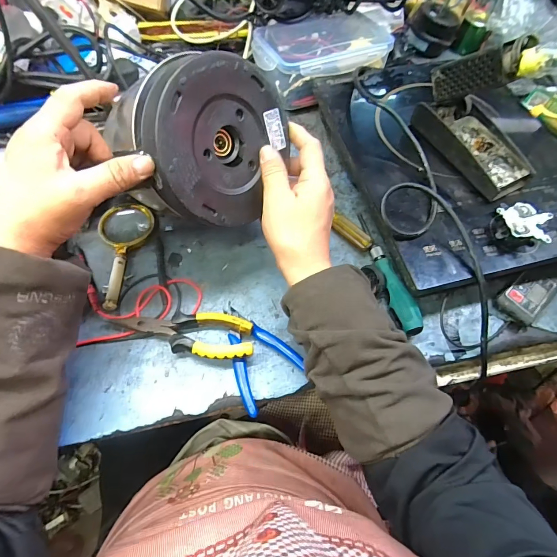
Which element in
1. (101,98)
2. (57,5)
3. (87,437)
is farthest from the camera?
(57,5)

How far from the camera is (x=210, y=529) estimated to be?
260mm

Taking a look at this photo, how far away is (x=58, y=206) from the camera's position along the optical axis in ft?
0.856

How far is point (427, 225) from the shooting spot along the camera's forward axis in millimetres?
411

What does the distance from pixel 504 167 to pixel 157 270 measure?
468 mm

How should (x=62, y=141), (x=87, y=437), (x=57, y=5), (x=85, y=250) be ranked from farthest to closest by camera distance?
1. (x=57, y=5)
2. (x=85, y=250)
3. (x=87, y=437)
4. (x=62, y=141)

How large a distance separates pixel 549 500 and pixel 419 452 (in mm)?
1069

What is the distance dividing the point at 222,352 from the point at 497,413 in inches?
44.10

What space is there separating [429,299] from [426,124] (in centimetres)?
23.3

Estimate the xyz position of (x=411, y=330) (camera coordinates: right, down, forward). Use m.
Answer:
(0.152, 0.059, 0.400)

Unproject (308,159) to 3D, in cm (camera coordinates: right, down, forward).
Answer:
(3.0, -11.8, 34.8)

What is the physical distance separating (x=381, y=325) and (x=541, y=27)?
0.599 metres

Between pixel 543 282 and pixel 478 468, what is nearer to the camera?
pixel 478 468

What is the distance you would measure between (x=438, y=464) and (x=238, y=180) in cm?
31.5

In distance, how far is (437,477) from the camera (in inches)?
11.57

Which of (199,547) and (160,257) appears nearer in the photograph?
(199,547)

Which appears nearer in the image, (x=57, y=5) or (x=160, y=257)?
(x=160, y=257)

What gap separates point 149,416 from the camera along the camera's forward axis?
365mm

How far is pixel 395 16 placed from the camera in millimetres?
683

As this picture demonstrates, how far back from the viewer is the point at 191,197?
0.312 m

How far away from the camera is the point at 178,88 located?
282mm

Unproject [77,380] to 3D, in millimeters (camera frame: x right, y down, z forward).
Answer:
(-215, 109, 374)

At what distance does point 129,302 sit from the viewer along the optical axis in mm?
420
